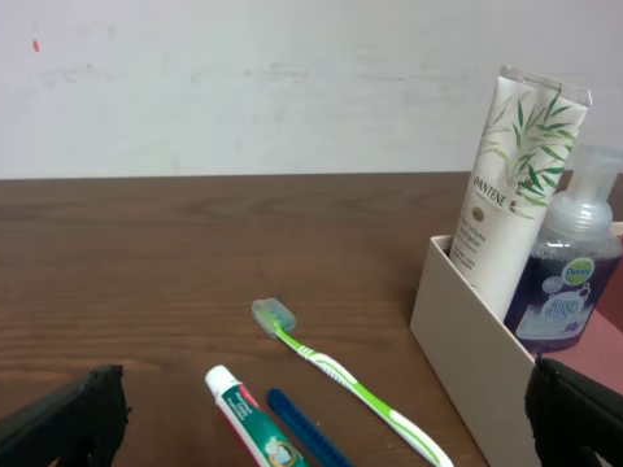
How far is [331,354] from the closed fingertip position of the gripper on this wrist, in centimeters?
24.1

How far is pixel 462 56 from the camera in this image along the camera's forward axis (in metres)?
0.575

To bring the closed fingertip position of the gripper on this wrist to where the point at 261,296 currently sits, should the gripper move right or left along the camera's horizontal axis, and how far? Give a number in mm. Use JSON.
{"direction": "left", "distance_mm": 46}

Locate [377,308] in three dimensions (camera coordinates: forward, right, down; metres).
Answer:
(0.379, 0.059, 0.067)

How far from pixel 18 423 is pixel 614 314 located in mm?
434

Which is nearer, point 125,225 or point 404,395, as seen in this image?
point 404,395

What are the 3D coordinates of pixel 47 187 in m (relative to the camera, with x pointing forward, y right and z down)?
(0.553, -0.345, -0.060)

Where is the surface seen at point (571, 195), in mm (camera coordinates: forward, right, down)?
(285, 179, -26)

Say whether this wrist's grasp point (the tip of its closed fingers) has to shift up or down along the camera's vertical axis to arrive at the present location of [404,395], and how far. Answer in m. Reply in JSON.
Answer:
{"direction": "down", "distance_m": 0.081}

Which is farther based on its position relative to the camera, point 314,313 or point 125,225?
point 125,225

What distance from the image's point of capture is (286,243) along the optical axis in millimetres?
466

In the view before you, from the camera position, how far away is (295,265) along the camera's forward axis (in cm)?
43.0

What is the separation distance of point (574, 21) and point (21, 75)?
723mm

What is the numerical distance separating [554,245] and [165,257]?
0.350 meters

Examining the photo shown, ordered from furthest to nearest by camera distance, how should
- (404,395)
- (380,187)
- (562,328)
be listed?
(380,187), (562,328), (404,395)

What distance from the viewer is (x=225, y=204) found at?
53.8 cm

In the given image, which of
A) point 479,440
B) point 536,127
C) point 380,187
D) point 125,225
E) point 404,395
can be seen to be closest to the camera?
point 536,127

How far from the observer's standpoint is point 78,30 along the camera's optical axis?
494 mm

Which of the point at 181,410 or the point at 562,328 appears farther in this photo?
the point at 562,328

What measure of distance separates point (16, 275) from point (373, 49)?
482 millimetres

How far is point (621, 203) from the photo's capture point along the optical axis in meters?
0.601

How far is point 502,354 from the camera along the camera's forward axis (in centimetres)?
22.9

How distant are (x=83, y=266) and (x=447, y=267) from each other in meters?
0.338

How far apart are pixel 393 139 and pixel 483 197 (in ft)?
1.256

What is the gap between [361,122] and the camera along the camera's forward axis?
604 millimetres

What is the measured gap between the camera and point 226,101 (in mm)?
561

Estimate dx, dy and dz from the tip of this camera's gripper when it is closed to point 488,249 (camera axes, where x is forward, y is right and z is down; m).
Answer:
(0.165, 0.109, -0.024)
